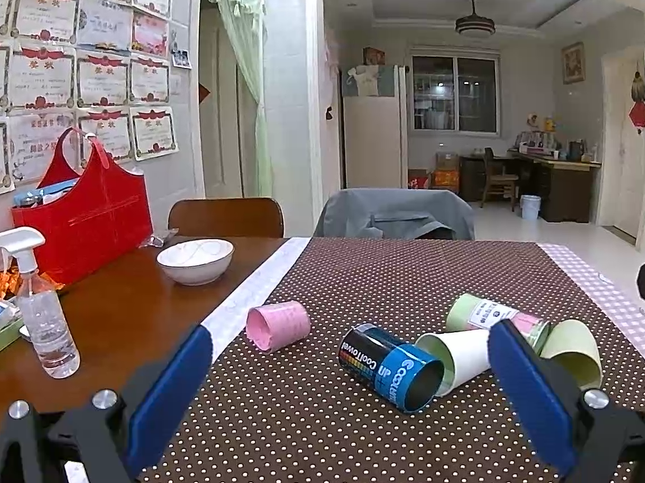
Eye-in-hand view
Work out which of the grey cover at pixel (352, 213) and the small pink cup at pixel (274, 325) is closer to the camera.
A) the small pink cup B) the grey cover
A)

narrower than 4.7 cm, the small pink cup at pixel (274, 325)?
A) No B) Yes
A)

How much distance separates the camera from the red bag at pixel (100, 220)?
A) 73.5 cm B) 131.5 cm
A)

